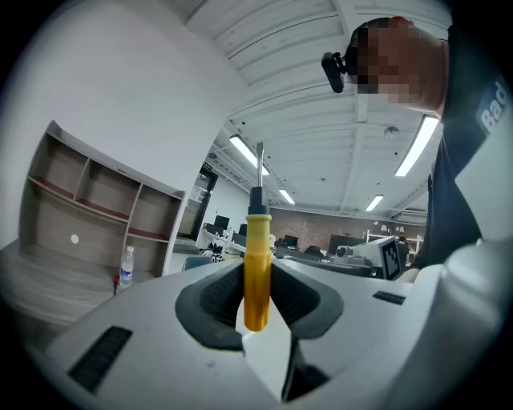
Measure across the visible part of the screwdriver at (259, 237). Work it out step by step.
Physical size ≈ 1.8 cm
Edges: (247, 237), (268, 237)
Apparent size = 268 − 247 = 21 px
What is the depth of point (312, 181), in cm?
324.5
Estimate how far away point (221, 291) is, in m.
0.066
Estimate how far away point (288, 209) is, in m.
5.397
